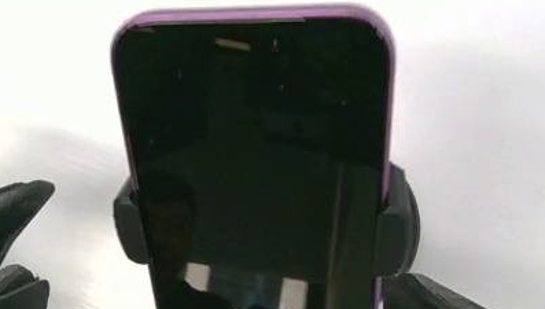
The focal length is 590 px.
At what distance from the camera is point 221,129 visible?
15.5 centimetres

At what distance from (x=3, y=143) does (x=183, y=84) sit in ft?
1.010

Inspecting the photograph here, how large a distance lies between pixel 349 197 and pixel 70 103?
29.8 cm

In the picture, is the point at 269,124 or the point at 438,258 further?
the point at 438,258

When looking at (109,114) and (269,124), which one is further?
(109,114)

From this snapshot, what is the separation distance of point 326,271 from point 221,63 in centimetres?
6.8

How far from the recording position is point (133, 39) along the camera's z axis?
0.478 ft

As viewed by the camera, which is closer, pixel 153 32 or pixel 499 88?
pixel 153 32

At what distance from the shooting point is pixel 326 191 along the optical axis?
6.29 inches

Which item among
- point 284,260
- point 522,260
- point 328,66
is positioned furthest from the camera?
point 522,260

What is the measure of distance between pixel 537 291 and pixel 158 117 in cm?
30.0

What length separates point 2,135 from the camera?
0.408 meters

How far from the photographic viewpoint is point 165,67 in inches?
5.84

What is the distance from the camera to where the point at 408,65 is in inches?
15.37

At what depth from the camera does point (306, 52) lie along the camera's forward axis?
5.60 inches

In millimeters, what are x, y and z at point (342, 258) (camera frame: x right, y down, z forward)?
(20, 30, 170)

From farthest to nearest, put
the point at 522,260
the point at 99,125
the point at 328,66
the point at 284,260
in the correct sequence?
the point at 99,125 → the point at 522,260 → the point at 284,260 → the point at 328,66

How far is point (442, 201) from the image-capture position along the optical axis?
1.242ft

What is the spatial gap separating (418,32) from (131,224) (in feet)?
0.902

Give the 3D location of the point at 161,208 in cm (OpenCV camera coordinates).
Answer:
(-3.2, 1.6, 16.9)

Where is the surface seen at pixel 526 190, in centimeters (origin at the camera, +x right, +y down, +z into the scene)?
(15.5, 2.3, 37.5)

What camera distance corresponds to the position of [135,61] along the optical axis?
14.8 centimetres

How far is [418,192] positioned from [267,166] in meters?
0.242
